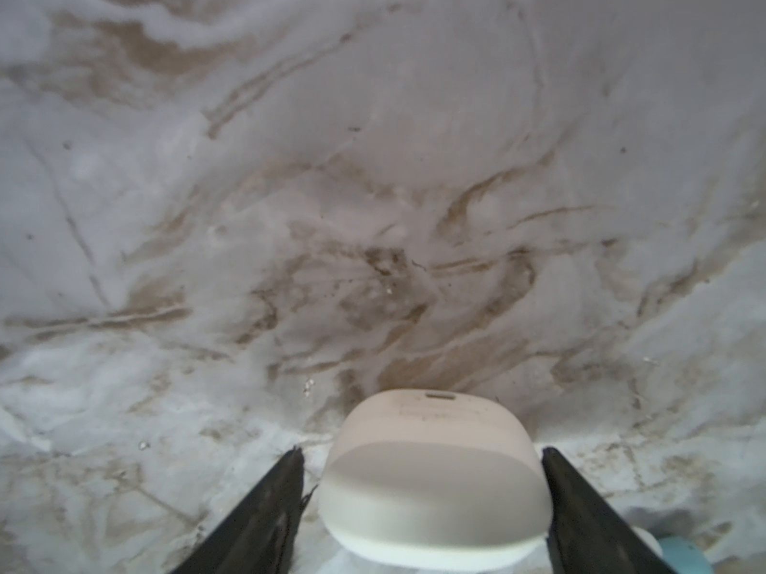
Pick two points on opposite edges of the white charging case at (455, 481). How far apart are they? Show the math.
Real size ~ 5.4 cm
Opposite edges: (324, 470), (548, 490)
Apparent size = sqrt((548 - 324)**2 + (490 - 470)**2) = 225 px
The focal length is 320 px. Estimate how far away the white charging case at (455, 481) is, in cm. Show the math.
Distance from the camera = focal length * real size / apparent size = 320 * 5.4 / 225 = 7.7 cm
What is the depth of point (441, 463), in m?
0.07
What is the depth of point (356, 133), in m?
0.08
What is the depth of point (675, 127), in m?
0.07
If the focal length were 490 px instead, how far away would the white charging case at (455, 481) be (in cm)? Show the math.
Distance from the camera = focal length * real size / apparent size = 490 * 5.4 / 225 = 11.8 cm
